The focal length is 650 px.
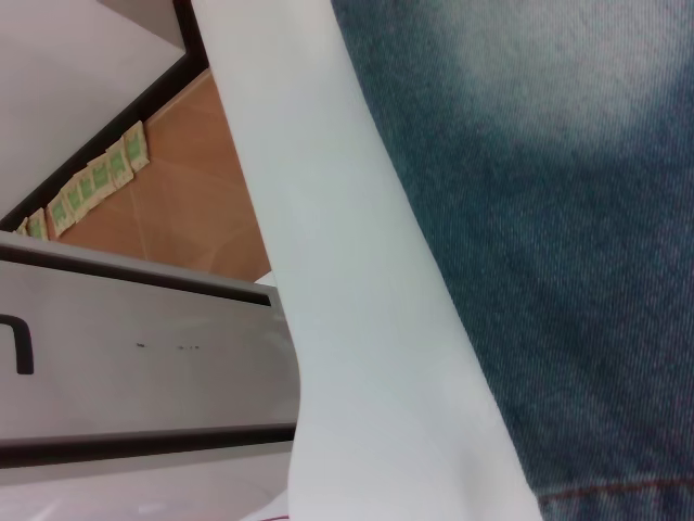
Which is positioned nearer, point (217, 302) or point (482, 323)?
point (482, 323)

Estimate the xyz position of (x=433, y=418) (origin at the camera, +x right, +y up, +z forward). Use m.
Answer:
(0.028, -0.055, 0.231)

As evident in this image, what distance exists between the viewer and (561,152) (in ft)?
0.728

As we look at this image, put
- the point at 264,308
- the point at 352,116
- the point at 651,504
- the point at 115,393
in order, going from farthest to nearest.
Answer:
the point at 264,308
the point at 115,393
the point at 352,116
the point at 651,504

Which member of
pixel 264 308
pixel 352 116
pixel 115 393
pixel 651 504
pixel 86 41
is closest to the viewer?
pixel 651 504

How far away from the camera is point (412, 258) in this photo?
24.5 cm

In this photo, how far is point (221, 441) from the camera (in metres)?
0.558

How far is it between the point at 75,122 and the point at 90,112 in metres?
0.045

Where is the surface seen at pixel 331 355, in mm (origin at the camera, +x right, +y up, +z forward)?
(-9, -37, 258)

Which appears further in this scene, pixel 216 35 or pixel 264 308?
pixel 264 308

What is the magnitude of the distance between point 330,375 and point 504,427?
2.82 inches

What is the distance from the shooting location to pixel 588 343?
0.207m

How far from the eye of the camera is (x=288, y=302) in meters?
0.274

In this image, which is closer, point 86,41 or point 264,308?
point 264,308

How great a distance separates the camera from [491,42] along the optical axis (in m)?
0.243

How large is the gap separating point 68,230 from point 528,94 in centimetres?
161.6

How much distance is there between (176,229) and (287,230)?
4.001 ft

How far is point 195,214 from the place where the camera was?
1.420m

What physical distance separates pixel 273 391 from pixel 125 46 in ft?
3.300

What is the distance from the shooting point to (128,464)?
476 millimetres

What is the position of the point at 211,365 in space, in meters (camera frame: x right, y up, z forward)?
(-0.127, -0.092, 0.586)

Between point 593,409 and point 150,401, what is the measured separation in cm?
39.0

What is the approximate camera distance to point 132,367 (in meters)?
0.513
